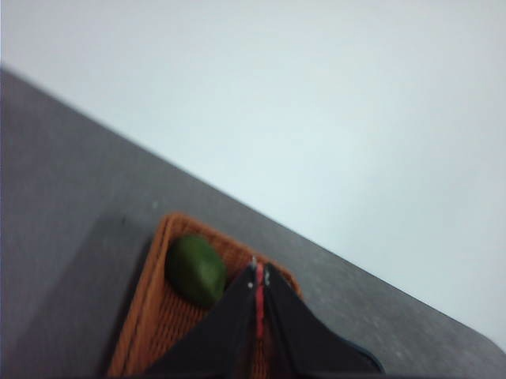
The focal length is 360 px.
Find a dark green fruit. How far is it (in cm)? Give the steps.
Position in the image: (195, 271)
Edge pixels: (174, 290), (216, 252)
Span in pixels = √((216 - 174)² + (290 - 252)²) = 57 px
True span ≈ 6.0 cm
Distance = focal length × true span / span in pixels = 360 × 6.0 / 57 = 37.9 cm
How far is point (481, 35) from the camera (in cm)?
70.6
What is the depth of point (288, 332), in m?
0.082
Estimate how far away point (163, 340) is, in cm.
33.2
